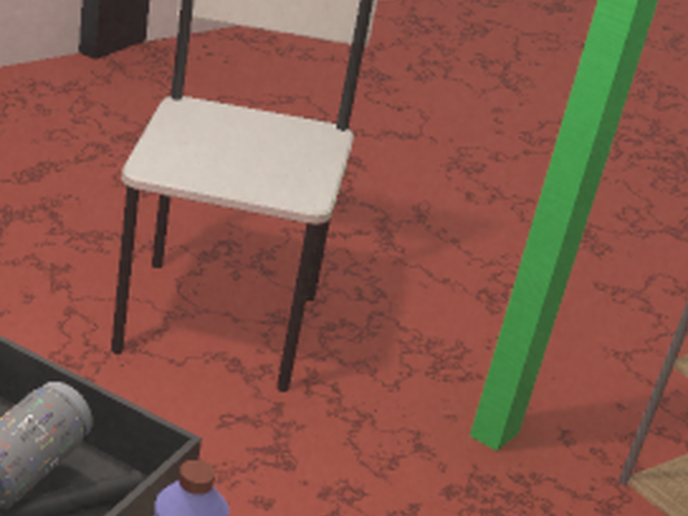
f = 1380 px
**how far apart pixel (196, 421) and pixel (127, 251)
[A] 0.39 m
[B] 0.08 m
[C] 0.18 m**
A

**how far is pixel (59, 370) from pixel (94, 436) in real life
[A] 0.79 m
[B] 0.08 m
[C] 0.36 m
[D] 0.17 m**
B

**Which of pixel (94, 436) and pixel (127, 251) is at the front, depth-wise?
[A] pixel (94, 436)
[B] pixel (127, 251)**
A

**closest to cam between pixel (36, 411) and pixel (196, 421)?
[A] pixel (196, 421)
[B] pixel (36, 411)**
B

